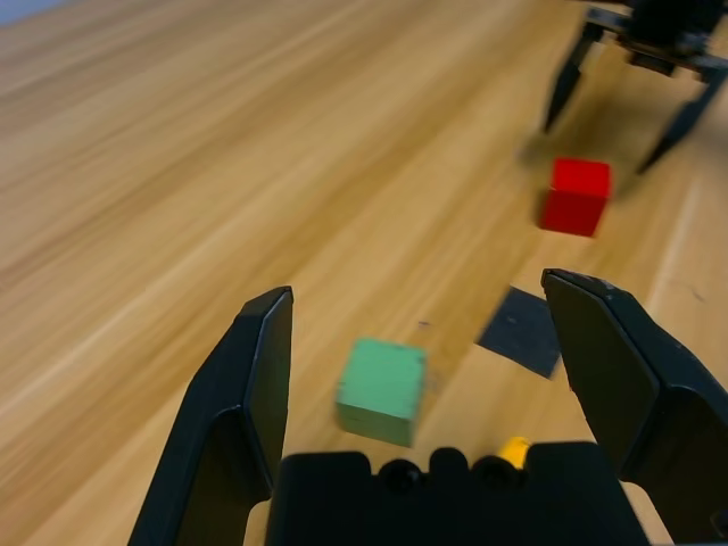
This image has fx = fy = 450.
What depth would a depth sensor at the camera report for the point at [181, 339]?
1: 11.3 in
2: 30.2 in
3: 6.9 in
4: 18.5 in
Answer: 1
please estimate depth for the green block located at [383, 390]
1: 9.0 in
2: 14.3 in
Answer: 1
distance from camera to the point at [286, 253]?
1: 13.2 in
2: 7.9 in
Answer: 1
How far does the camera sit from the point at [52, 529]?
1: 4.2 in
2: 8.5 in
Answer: 2
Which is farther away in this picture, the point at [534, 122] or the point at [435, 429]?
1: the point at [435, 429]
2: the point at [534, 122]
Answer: 2
